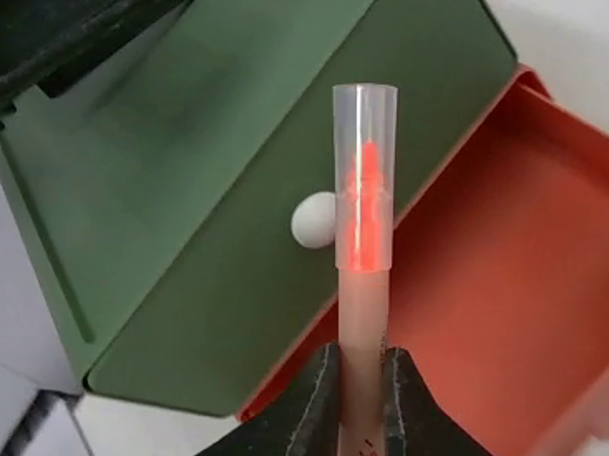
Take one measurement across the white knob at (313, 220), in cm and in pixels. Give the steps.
Real span ~ 1.8 cm
Edges: (313, 194), (313, 247)
Span in the image = 247 - 194 = 53 px
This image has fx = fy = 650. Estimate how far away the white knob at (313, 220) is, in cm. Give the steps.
Distance = focal length * real span / span in the image = 650 * 1.8 / 53 = 22.1 cm
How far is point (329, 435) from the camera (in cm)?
11.8
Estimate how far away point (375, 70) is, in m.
0.208
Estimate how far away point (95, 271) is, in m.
0.235
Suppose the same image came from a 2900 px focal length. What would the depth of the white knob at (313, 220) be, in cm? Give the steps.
Distance = focal length * real span / span in the image = 2900 * 1.8 / 53 = 98.5 cm
